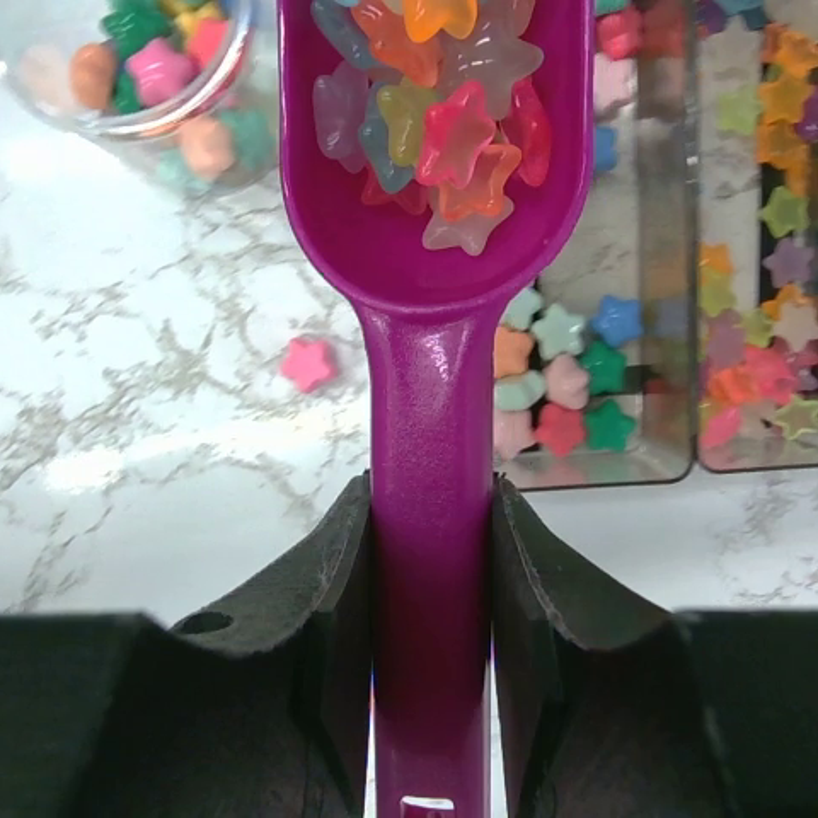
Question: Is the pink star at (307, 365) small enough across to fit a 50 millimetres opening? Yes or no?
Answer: Yes.

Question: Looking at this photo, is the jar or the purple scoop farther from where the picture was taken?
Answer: The jar.

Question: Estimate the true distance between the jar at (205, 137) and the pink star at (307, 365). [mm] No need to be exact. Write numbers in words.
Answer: Ninety-seven millimetres.

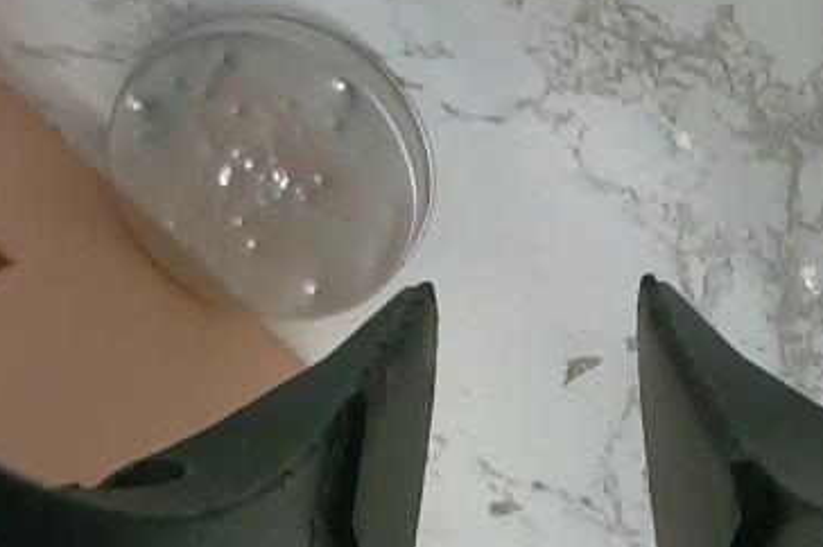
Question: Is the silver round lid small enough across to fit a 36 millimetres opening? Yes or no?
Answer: No.

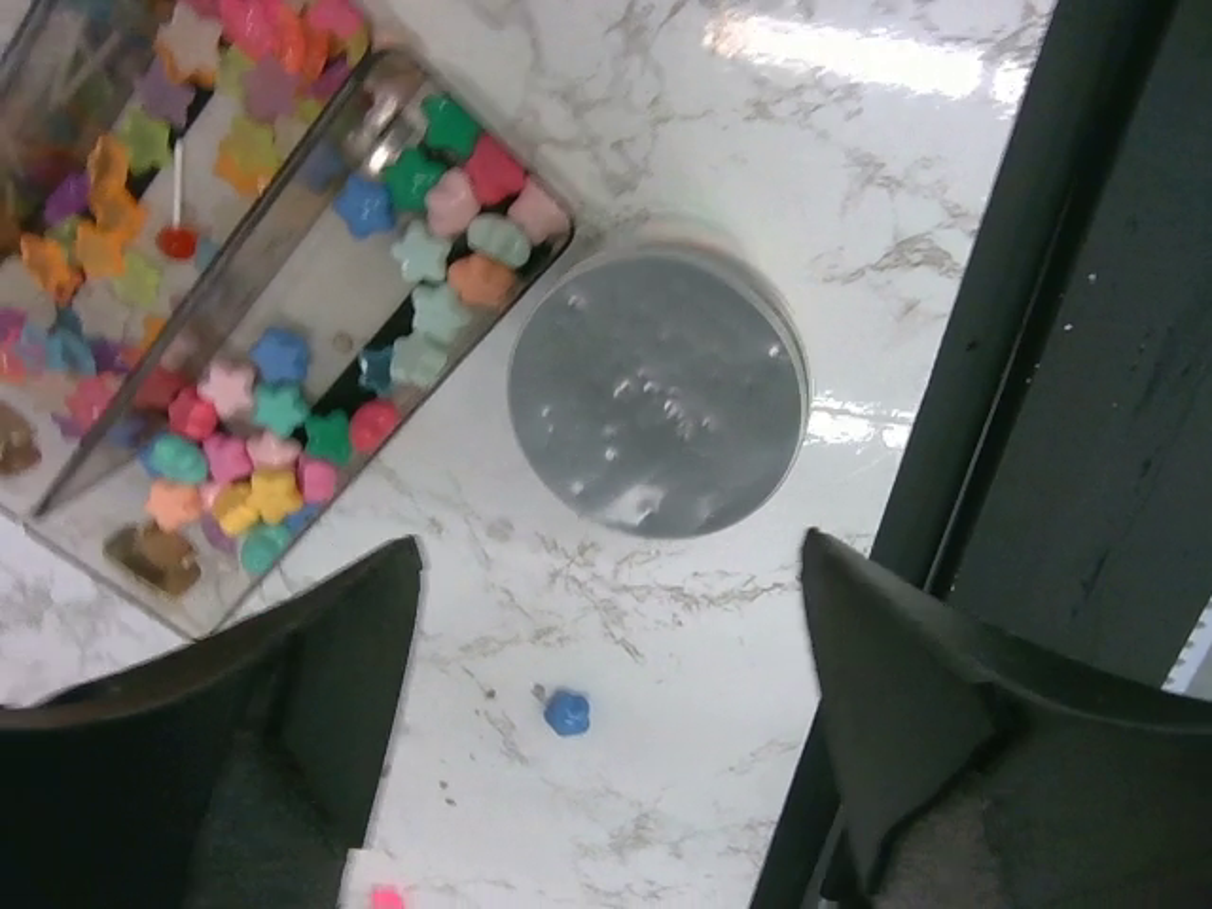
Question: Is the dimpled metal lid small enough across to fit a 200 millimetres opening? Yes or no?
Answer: Yes.

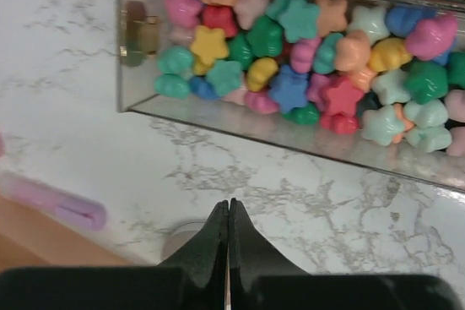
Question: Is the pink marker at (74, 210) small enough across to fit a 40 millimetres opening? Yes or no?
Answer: Yes.

